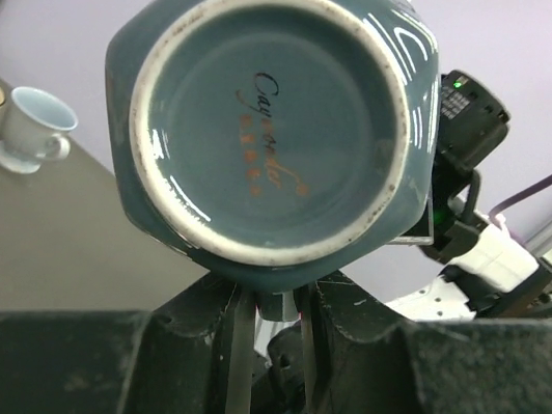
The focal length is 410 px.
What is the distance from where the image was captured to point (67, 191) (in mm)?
603

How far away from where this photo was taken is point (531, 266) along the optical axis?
480mm

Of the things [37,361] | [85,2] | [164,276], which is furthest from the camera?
[85,2]

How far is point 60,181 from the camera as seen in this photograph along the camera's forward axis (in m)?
0.608

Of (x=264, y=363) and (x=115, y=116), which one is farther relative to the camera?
(x=264, y=363)

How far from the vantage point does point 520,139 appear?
2.208 ft

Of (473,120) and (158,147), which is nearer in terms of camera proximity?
(158,147)

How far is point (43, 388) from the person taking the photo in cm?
3.1

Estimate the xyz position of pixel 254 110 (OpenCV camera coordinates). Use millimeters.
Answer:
(-4, -16, 68)

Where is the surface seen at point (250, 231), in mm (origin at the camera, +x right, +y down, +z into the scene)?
(-5, 5, 76)

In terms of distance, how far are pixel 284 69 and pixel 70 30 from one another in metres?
0.809

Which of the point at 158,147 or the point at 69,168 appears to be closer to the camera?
the point at 158,147

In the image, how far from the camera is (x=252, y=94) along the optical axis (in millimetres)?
67

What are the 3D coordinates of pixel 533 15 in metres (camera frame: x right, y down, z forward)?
(0.399, -0.297, 0.610)

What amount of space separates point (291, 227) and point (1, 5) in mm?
901

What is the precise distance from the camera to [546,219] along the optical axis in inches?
28.60

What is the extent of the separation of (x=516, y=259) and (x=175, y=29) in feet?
1.655

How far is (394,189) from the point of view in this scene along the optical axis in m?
0.069

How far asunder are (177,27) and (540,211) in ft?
2.706

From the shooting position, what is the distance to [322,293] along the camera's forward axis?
0.296ft

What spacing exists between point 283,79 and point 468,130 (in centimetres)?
25.9

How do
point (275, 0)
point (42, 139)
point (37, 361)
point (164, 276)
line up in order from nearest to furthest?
point (37, 361) → point (275, 0) → point (42, 139) → point (164, 276)

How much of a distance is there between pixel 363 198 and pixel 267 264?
0.84 inches
